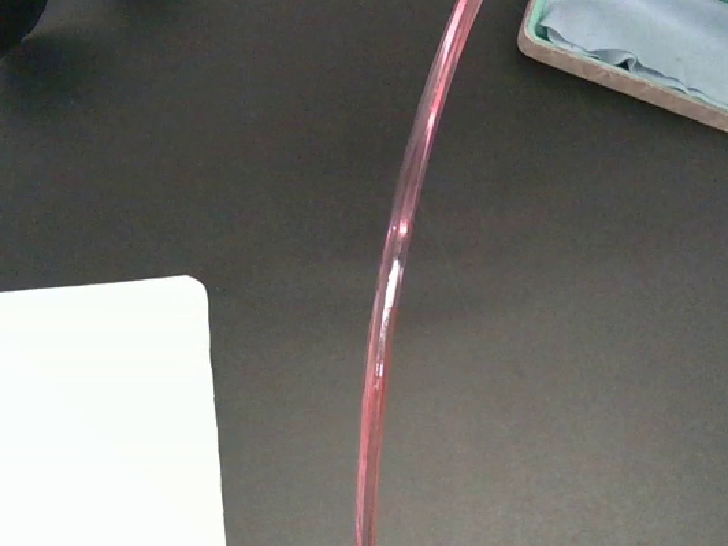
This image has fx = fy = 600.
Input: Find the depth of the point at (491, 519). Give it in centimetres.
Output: 28.1
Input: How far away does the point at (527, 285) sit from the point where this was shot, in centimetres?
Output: 29.3
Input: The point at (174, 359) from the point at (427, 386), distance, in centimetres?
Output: 12.0
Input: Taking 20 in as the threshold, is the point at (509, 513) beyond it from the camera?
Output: No
